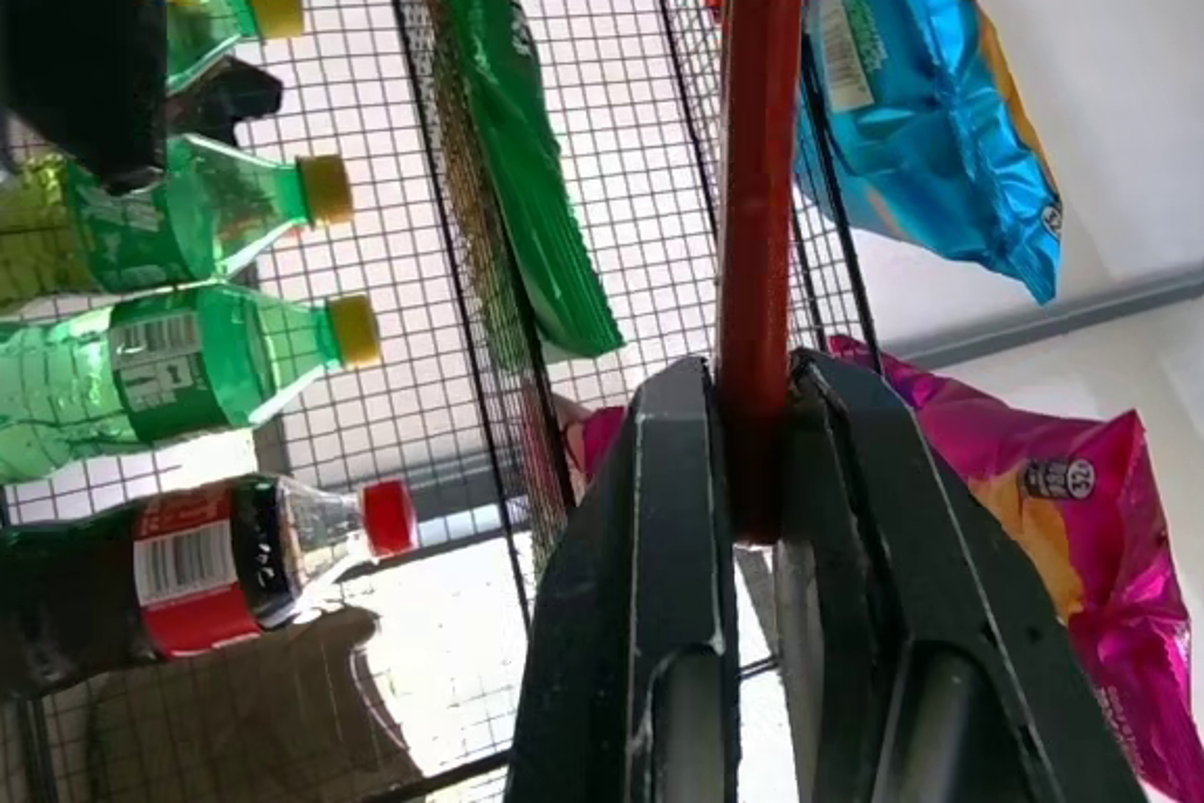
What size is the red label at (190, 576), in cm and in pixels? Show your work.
Physical size: about 5.5 cm
Opposite edges: (174, 495), (206, 648)
Size in pixels = sqrt((206 - 174)^2 + (648 - 495)^2) = 156 px
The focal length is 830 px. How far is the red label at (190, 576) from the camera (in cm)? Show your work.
Distance from the camera = focal length * physical size / size in pixels = 830 * 5.5 / 156 = 29.3 cm
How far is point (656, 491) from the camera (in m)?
0.072
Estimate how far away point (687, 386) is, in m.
0.092
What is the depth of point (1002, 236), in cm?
25.8
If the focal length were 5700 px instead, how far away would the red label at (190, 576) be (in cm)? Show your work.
Distance from the camera = focal length * physical size / size in pixels = 5700 * 5.5 / 156 = 201.0 cm
